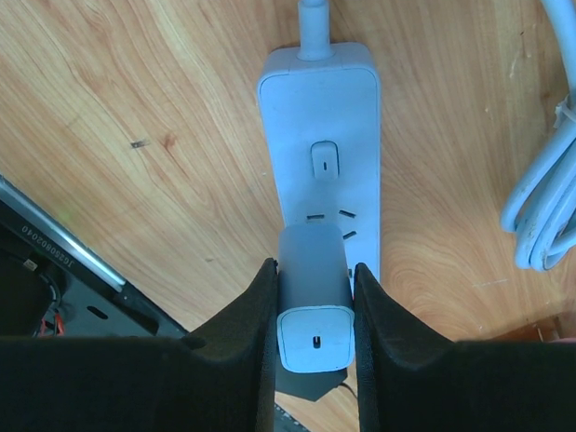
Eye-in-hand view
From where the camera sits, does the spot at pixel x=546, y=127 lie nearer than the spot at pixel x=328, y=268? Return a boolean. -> false
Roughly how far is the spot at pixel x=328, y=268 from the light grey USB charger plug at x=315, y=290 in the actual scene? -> 0.4 in
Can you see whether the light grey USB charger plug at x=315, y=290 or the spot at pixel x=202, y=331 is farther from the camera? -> the light grey USB charger plug at x=315, y=290
